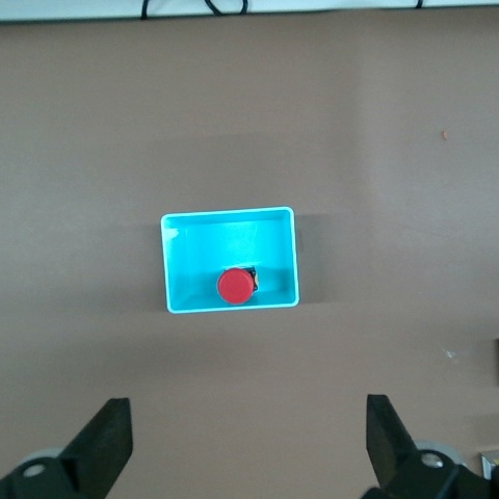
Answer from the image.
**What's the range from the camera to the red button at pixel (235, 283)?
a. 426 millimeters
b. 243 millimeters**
a.

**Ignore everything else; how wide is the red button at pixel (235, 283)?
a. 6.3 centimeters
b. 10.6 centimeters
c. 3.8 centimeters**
c.

